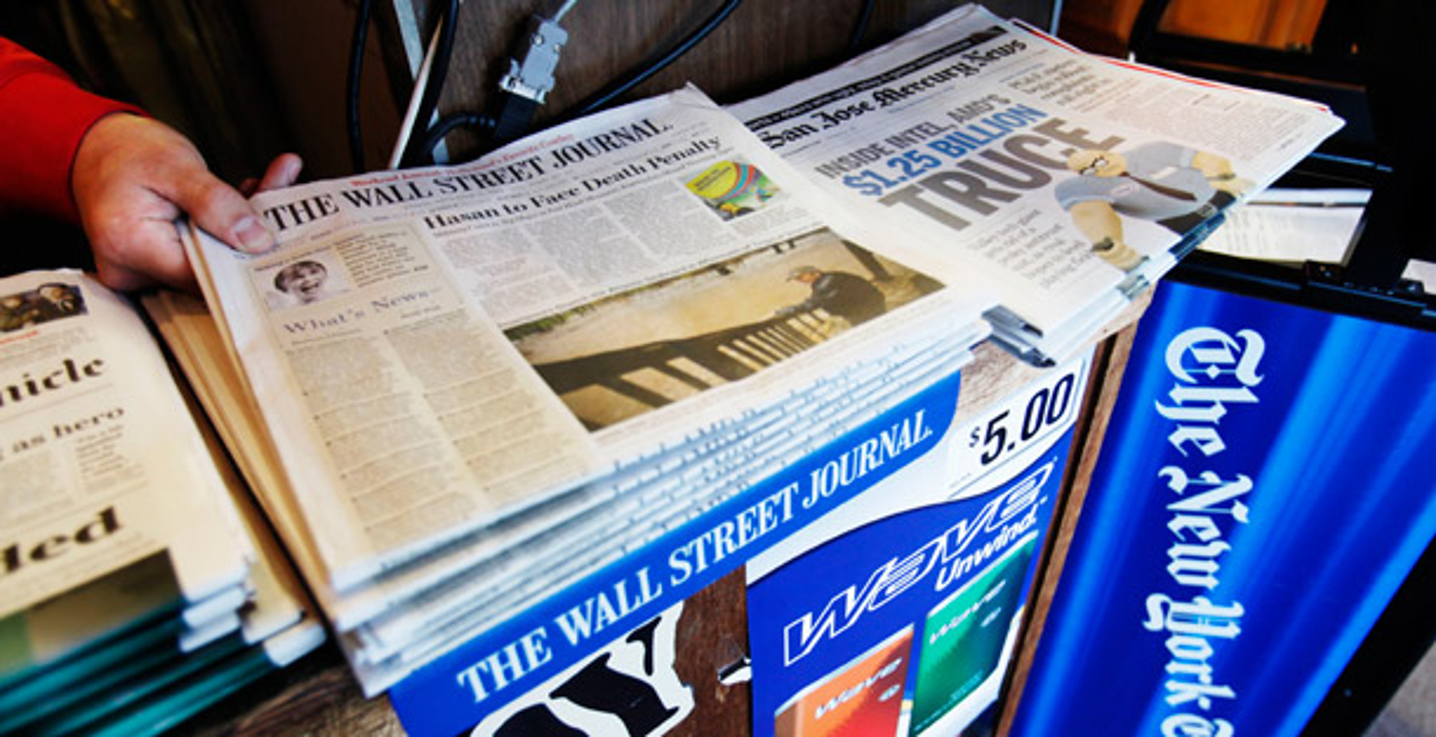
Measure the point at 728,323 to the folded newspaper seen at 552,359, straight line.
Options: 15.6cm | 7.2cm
7.2cm
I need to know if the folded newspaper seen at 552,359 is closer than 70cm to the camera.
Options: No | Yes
Yes
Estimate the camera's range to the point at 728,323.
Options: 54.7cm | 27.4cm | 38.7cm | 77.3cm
38.7cm
